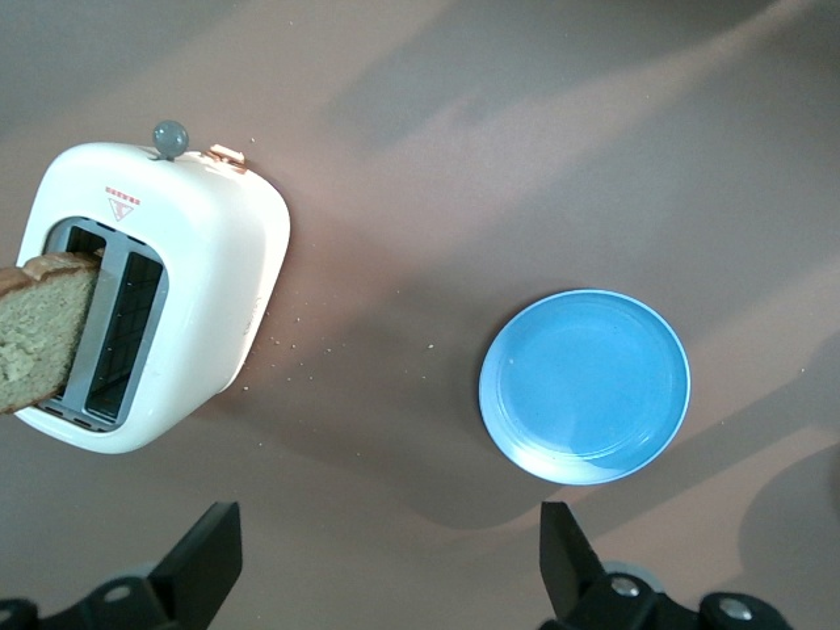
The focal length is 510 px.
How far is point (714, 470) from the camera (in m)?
0.527
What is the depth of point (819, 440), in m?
0.513
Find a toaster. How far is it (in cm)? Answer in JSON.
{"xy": [198, 263], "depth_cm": 33.8}
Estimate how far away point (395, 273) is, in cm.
49.5
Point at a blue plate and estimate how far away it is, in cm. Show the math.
Pixel: (584, 383)
Endpoints: (478, 387), (689, 387)
Apparent span = 689 − 478 = 211 px
Real span ≈ 20.1 cm
Depth = focal length × real span / apparent span = 510 × 20.1 / 211 = 48.6 cm
